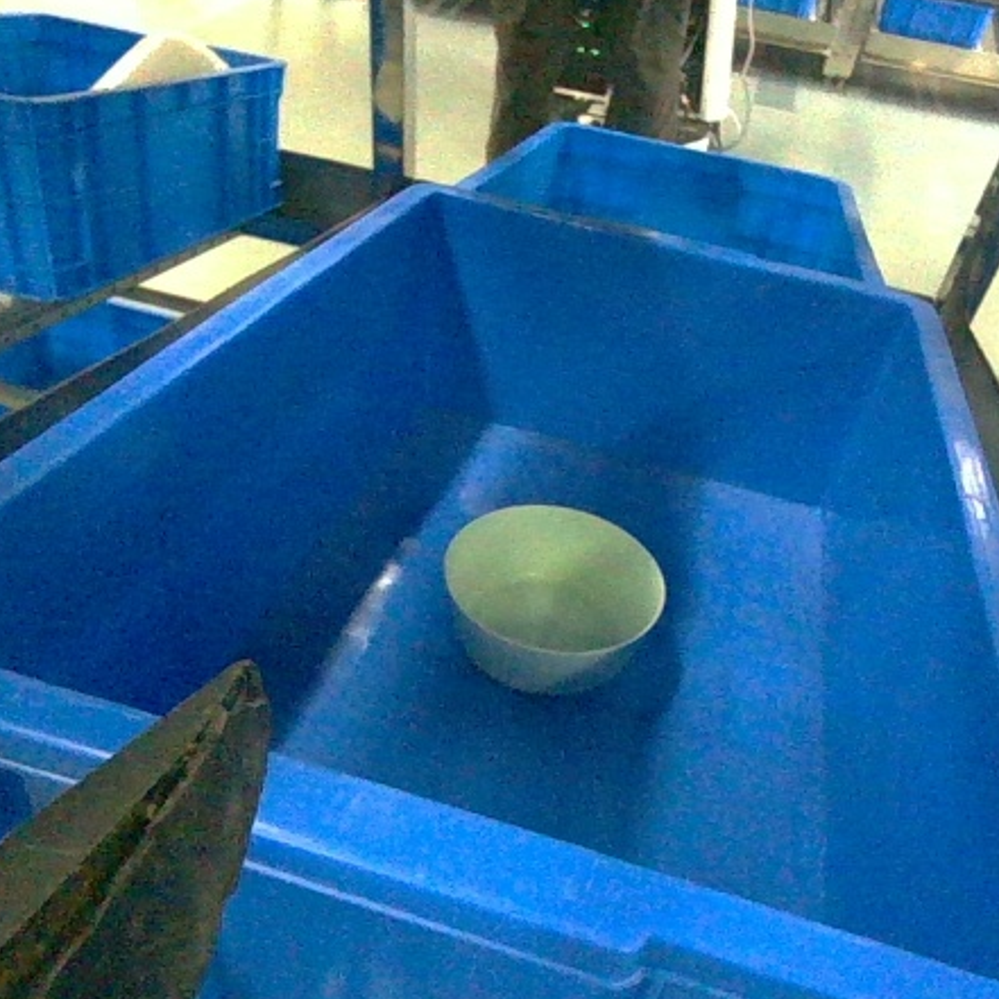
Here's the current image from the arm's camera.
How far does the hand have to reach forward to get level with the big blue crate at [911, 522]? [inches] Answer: 12.4
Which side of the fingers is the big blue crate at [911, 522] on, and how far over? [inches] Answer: right 6.3
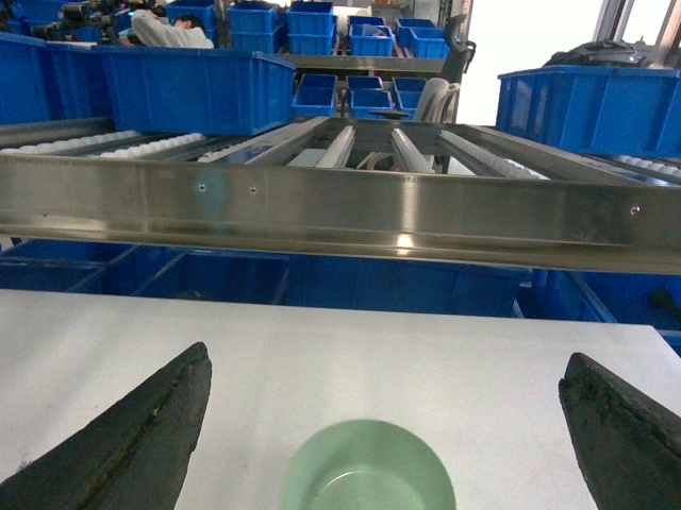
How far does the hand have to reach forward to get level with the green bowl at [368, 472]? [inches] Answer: 5.7
